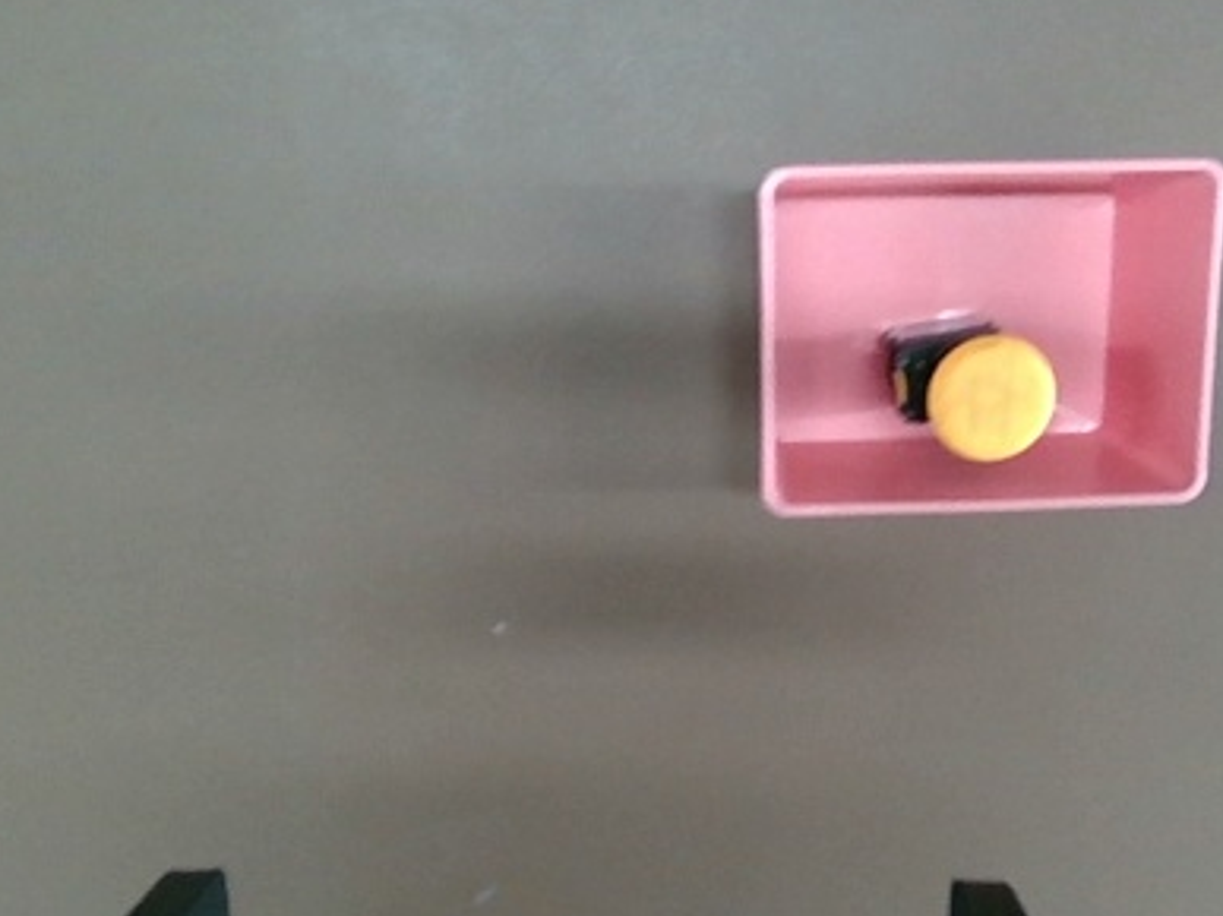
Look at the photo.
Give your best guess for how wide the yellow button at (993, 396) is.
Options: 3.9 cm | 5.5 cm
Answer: 3.9 cm
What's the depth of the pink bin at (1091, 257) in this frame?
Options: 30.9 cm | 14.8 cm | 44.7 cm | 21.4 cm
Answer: 44.7 cm
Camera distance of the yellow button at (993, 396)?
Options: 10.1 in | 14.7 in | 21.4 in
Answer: 14.7 in
